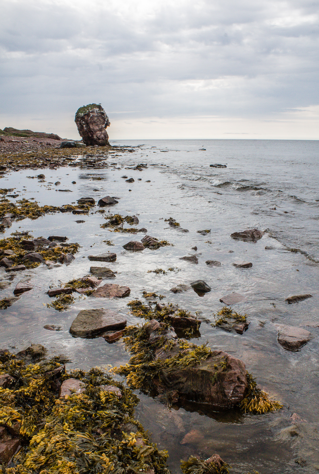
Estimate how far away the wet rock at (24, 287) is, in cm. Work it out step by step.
Opposite edges: (13, 293), (33, 285)
True size ≈ 40.5 cm
Apparent size = √((33 − 13)² + (293 − 285)²) = 22 px
Focal length ≈ 280 px
Distance from the camera = focal length × true size ÷ apparent size = 280 × 40.5 ÷ 22 = 515.5 cm
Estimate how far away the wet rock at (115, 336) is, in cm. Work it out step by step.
Opposite edges: (103, 337), (123, 334)
True size ≈ 29.8 cm
Apparent size = √((123 − 103)² + (337 − 334)²) = 20 px
Distance from the camera = focal length × true size ÷ apparent size = 280 × 29.8 ÷ 20 = 417.2 cm
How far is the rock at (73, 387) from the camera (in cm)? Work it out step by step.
Opposite edges: (59, 391), (85, 384)
True size ≈ 30.0 cm
Apparent size = √((85 − 59)² + (391 − 384)²) = 27 px
Distance from the camera = focal length × true size ÷ apparent size = 280 × 30.0 ÷ 27 = 311.1 cm
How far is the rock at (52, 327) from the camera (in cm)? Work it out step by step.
Opposite edges: (43, 326), (61, 327)
True size ≈ 27.8 cm
Apparent size = √((61 − 43)² + (327 − 326)²) = 18 px
Distance from the camera = focal length × true size ÷ apparent size = 280 × 27.8 ÷ 18 = 432.4 cm
